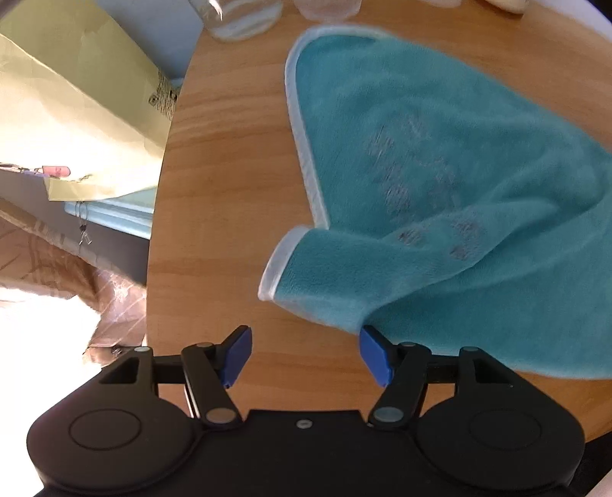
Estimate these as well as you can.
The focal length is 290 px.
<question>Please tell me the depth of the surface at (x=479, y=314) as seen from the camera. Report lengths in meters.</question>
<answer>Estimated at 0.144 meters.</answer>
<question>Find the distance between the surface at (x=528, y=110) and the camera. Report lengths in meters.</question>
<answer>Depth: 0.157 meters.</answer>
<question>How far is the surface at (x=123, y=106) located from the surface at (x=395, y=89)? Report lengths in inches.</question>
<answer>Just about 9.2 inches.</answer>
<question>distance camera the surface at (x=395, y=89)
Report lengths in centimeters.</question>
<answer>Looks like 17.8 centimeters.</answer>
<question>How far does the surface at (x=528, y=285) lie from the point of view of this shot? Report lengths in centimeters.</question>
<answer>Depth: 14.4 centimeters.</answer>
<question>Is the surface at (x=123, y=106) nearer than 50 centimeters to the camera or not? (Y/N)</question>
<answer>Y.</answer>
